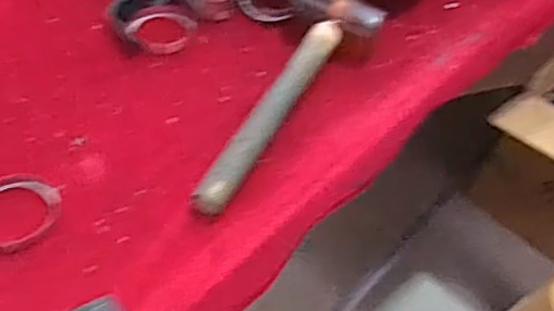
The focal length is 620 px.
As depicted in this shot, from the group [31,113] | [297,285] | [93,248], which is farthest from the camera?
[297,285]

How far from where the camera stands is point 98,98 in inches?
24.85

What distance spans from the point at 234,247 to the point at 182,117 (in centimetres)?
15.9

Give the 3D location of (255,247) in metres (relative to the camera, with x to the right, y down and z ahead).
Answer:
(-0.019, 0.081, 0.538)

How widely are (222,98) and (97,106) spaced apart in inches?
5.00

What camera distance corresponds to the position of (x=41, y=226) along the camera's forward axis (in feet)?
1.712

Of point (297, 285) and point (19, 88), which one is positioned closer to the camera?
point (19, 88)

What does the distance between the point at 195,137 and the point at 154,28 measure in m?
0.165

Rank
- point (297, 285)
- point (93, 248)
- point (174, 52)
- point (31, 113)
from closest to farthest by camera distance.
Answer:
point (93, 248), point (31, 113), point (174, 52), point (297, 285)

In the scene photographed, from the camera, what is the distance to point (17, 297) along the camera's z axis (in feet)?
1.573

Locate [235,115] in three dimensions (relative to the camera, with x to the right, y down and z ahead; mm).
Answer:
(-42, -41, 630)

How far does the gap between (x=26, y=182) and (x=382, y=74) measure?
0.383 metres

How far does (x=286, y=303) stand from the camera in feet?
4.418

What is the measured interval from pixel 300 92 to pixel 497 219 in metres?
0.980

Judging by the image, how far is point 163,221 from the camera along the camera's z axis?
0.538 metres

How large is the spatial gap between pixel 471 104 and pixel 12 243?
1.138 metres

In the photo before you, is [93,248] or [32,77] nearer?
[93,248]

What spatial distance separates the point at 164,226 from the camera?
53.5 centimetres

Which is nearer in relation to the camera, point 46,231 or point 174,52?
point 46,231

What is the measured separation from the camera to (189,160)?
0.586 metres

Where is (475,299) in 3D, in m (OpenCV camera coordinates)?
(0.441, 0.321, 1.368)

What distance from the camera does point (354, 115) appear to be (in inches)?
25.15

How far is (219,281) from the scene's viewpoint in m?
0.510
